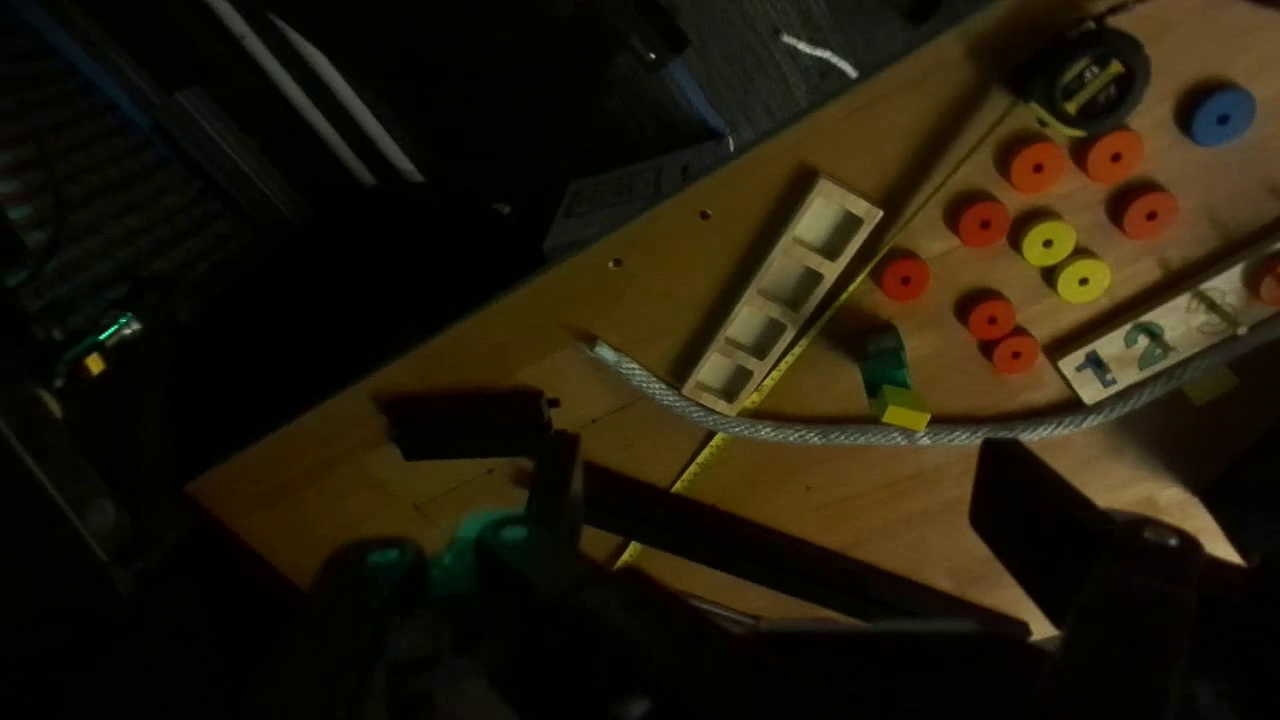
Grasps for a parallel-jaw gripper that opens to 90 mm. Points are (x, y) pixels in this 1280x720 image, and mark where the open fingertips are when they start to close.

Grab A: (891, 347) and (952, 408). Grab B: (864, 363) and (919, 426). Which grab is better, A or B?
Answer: B

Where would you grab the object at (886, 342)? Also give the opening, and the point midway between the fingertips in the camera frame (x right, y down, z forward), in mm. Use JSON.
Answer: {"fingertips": [[855, 399], [935, 381]], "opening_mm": 60, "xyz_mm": [193, 20, 566]}

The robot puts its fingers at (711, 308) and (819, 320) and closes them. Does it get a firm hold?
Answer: Yes

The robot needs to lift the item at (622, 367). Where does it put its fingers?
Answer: [[708, 310], [779, 373]]

